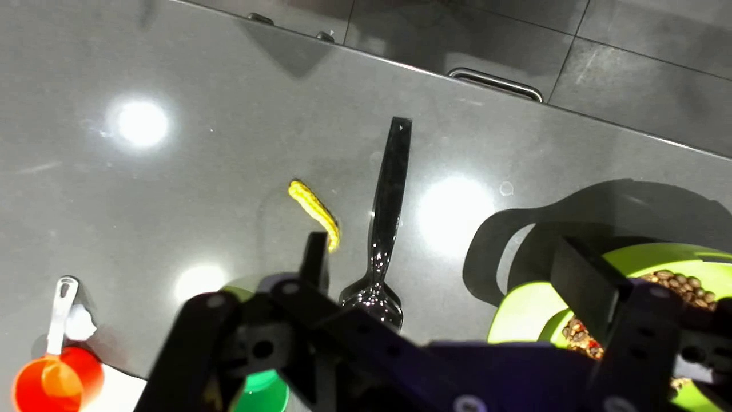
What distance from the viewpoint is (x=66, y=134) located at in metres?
0.37

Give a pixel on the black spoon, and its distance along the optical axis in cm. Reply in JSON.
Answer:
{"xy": [392, 197], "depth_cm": 36.0}

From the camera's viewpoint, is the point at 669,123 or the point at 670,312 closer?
the point at 670,312

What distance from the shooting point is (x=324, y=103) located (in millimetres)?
344

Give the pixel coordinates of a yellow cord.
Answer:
(313, 206)

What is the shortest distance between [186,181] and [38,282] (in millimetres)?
198

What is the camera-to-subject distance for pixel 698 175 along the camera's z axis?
1.101 ft

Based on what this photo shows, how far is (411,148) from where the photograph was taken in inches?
13.73

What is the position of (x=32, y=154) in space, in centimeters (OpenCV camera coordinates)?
(-29.9, -4.6, 37.7)

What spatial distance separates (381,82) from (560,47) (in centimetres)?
101.3

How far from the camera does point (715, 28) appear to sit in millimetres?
1095

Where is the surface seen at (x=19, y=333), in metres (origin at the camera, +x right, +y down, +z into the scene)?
(-0.363, 0.134, 0.439)

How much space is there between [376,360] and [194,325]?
0.146 feet

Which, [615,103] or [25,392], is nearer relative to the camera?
[25,392]

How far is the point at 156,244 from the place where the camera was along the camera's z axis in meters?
0.39

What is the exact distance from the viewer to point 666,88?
45.18 inches

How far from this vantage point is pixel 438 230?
0.37 meters

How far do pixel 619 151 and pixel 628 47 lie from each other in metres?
1.01

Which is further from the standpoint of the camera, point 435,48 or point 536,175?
point 435,48
